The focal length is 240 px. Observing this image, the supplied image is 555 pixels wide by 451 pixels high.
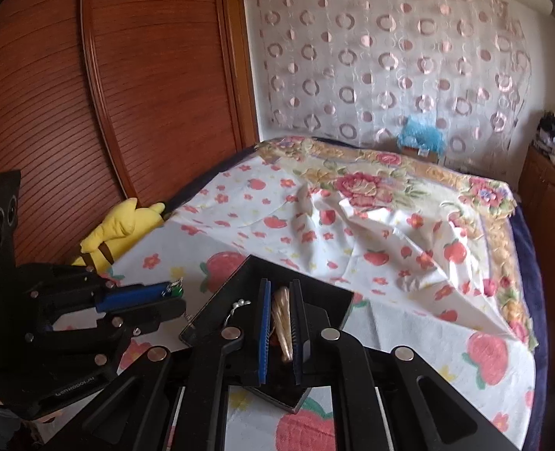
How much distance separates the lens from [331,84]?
1.660m

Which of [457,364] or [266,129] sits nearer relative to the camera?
[457,364]

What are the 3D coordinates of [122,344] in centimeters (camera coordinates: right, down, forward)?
(-8.5, 6.5, 9.8)

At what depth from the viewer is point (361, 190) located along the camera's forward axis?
37.94 inches

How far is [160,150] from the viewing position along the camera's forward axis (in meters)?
0.869

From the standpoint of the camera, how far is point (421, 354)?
202 millimetres

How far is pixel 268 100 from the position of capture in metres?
2.011

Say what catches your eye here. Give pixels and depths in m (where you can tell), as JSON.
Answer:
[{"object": "wooden wardrobe", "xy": [145, 102], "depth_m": 0.724}, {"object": "gold bead necklace", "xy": [282, 315]}]

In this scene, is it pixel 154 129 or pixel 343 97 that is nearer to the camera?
pixel 154 129

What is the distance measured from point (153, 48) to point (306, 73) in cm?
139.7

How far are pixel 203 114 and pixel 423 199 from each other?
106.4 centimetres

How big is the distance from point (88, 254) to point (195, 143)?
28.17 inches

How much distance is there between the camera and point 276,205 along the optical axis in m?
0.906

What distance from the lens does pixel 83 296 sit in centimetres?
11.9

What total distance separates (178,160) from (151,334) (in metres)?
0.871

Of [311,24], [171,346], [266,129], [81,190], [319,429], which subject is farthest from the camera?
[266,129]

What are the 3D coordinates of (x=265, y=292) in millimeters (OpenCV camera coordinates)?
(-6, 31, 107)

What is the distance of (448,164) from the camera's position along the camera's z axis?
1.475m
